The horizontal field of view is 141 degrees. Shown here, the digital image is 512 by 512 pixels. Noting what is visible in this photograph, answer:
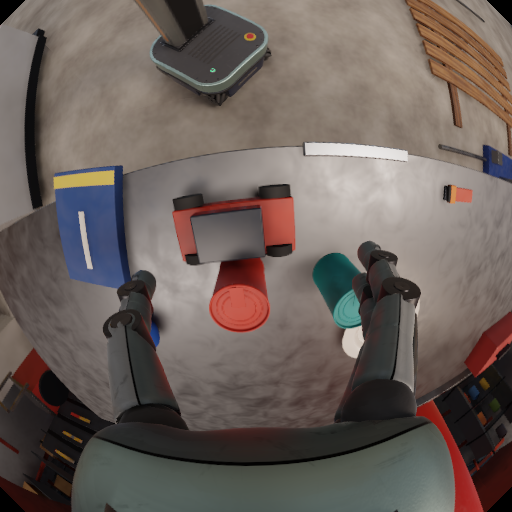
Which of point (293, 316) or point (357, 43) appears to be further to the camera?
point (357, 43)

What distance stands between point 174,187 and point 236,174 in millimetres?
79

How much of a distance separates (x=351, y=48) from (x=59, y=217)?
1.52 metres

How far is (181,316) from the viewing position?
0.32 m

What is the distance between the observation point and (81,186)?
0.663ft

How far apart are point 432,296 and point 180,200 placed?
499mm

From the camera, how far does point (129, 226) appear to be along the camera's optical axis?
0.25m

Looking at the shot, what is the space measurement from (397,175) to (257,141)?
0.87 m

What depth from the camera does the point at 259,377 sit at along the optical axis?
0.39m

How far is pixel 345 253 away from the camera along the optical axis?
0.28 m

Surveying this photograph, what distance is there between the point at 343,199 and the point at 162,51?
1.01 metres

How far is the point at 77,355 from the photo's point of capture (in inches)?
14.97

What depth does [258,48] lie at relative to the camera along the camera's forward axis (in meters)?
0.55

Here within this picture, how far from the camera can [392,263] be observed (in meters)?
0.09

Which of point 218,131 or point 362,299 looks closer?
point 362,299

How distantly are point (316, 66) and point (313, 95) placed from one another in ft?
0.66

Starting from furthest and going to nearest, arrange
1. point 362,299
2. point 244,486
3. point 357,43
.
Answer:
point 357,43 > point 362,299 > point 244,486

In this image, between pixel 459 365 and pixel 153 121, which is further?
pixel 153 121

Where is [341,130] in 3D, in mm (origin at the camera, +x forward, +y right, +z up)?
(918, 464, 681)

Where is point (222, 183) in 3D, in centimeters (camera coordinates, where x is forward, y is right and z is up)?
(23.7, -4.0, 8.7)

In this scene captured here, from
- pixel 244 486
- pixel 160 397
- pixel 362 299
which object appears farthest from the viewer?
pixel 362 299

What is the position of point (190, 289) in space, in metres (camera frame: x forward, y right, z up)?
(0.294, -0.097, -0.050)

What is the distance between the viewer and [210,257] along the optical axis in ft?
0.73
